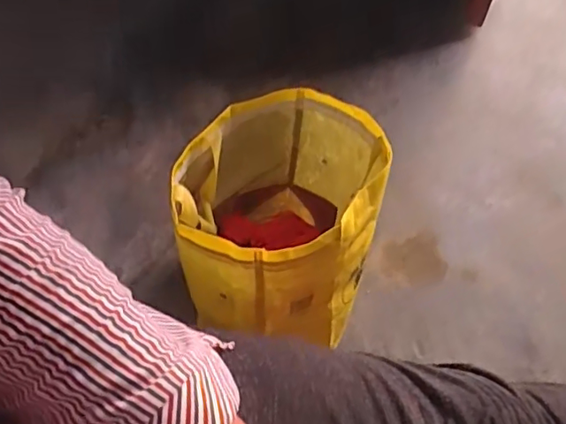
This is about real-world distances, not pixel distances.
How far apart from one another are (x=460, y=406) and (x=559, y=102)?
2.801 feet

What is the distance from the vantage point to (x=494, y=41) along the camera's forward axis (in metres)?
1.149

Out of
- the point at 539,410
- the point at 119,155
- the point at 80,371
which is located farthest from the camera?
the point at 119,155

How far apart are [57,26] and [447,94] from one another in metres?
0.918

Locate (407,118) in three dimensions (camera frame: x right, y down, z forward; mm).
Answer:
(225, -169, 1010)

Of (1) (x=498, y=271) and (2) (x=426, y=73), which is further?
(2) (x=426, y=73)

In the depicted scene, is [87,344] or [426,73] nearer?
[87,344]

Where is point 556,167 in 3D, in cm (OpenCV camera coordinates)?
(46.5, -7.6, 94.5)

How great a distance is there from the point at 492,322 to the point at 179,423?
0.651 m

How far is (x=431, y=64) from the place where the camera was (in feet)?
3.556

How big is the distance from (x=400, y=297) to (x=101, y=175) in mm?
492

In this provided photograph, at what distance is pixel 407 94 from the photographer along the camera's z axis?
40.86 inches

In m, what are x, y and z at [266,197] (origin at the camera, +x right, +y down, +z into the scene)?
(-0.025, -0.022, 0.837)

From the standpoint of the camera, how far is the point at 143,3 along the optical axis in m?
1.205

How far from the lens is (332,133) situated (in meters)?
0.717

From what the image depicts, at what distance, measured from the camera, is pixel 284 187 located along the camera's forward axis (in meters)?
0.829

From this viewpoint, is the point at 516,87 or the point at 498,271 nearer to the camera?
the point at 498,271

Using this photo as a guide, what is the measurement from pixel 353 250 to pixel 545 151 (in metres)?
0.531

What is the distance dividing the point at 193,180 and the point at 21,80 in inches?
39.01

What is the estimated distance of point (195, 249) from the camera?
0.572m

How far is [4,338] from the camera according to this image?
245 mm

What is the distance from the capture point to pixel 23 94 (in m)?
1.464

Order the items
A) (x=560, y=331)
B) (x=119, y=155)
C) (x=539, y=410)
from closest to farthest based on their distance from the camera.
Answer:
(x=539, y=410) < (x=560, y=331) < (x=119, y=155)
